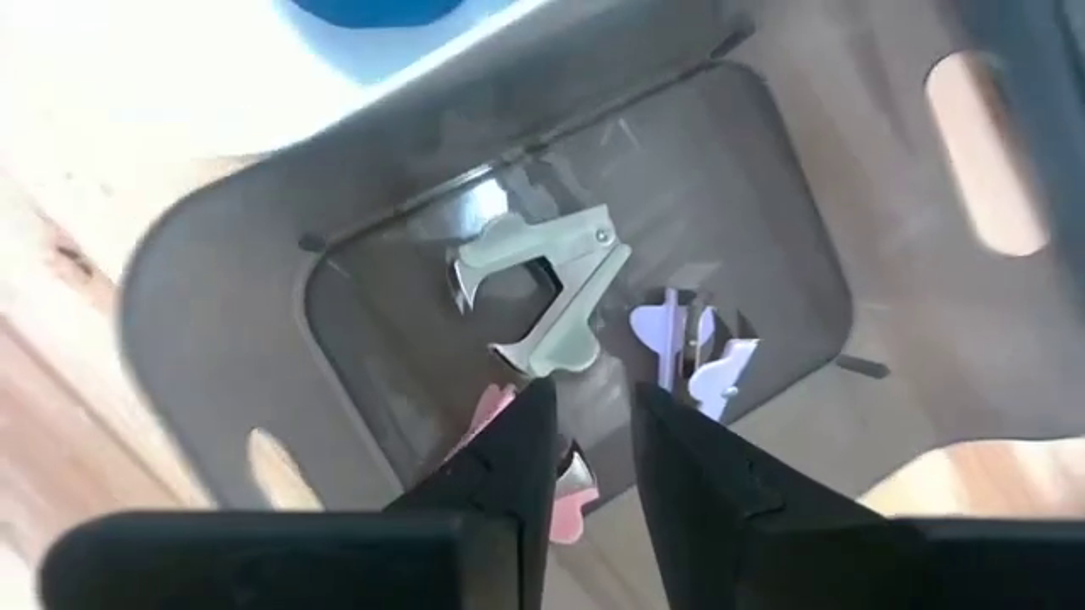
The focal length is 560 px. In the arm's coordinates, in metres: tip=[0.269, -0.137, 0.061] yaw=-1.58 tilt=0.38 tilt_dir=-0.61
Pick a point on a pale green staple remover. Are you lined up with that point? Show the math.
Pale green staple remover: pixel (578, 304)
Where the gripper would land: (542, 365)
Offset right in the picture ≈ 0.012 m
Offset up in the picture ≈ 0.017 m
Picture right, in the arm's axes = (cos(yaw), sin(yaw)) = (cos(-1.58), sin(-1.58)) = (-0.009, -1.000)
Picture up, in the arm's axes = (-sin(yaw), cos(yaw)) = (1.000, -0.009)
Move = offset right * picture right + offset up * picture up = 0.012 * (-0.009, -1.000) + 0.017 * (1.000, -0.009) = (0.017, -0.012) m
Target = tip + move = (0.269, -0.137) + (0.017, -0.012) = (0.286, -0.149) m
Length of the move = sqrt(0.017^2 + (-0.012)^2) = 0.021 m
Lined up (within 0.02 m)? 0.021 >= 0.02, so no
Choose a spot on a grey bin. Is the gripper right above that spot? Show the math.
Grey bin: pixel (797, 188)
Where the gripper would land: (542, 365)
Offset right in the picture ≈ 0.098 m
Offset up in the picture ≈ 0.057 m
Picture right, in the arm's axes = (cos(yaw), sin(yaw)) = (cos(-1.58), sin(-1.58)) = (-0.009, -1.000)
Picture up, in the arm's axes = (-sin(yaw), cos(yaw)) = (1.000, -0.009)
Move = offset right * picture right + offset up * picture up = 0.098 * (-0.009, -1.000) + 0.057 * (1.000, -0.009) = (0.056, -0.099) m
Target = tip + move = (0.269, -0.137) + (0.056, -0.099) = (0.325, -0.236) m
Length of the move = sqrt(0.056^2 + (-0.099)^2) = 0.114 m
Lined up (within 0.02 m)? 0.114 >= 0.02, so no
